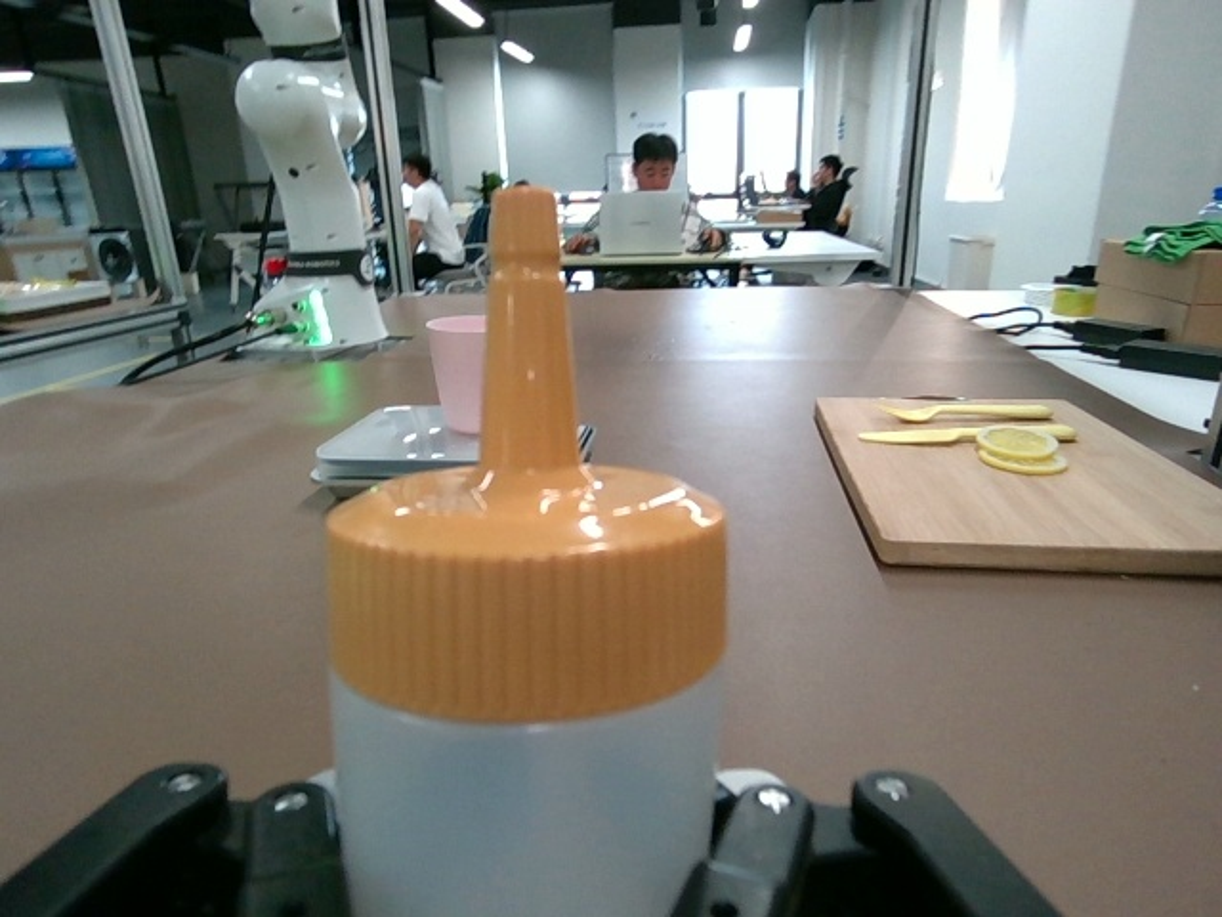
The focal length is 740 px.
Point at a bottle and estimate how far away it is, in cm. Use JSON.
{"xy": [526, 633], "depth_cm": 7.9}
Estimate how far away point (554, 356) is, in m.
0.10
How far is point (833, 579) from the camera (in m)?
0.42
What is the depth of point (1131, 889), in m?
0.23
